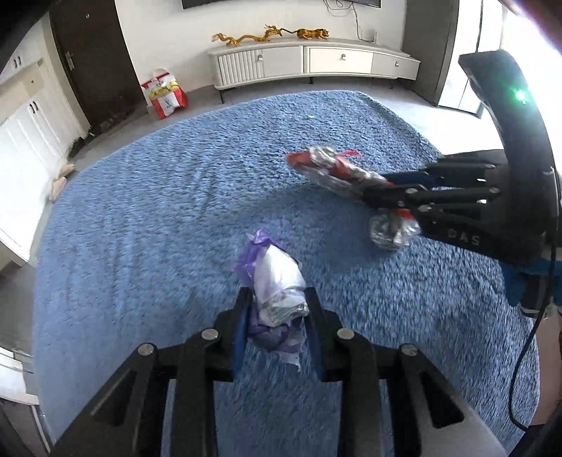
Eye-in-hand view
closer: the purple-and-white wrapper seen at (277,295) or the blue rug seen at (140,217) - the purple-and-white wrapper
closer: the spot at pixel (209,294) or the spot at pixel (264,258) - the spot at pixel (264,258)
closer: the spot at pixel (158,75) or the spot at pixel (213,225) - the spot at pixel (213,225)
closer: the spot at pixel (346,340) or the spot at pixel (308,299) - the spot at pixel (346,340)
